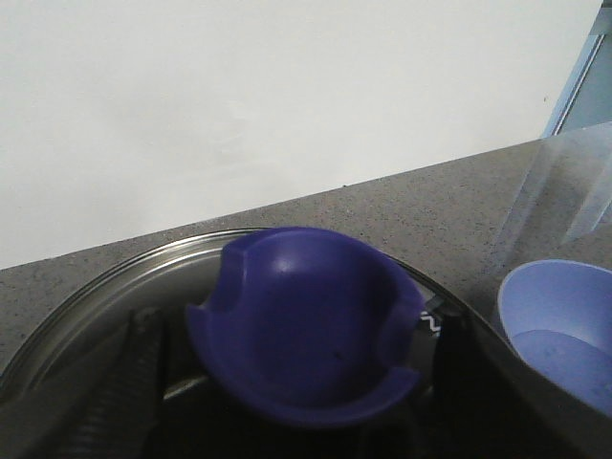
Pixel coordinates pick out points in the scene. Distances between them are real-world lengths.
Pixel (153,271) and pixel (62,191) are 20.4 centimetres apart.
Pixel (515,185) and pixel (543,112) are 16.1 centimetres apart.
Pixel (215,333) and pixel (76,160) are 28.2 centimetres apart.
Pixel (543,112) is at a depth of 66.8 centimetres.
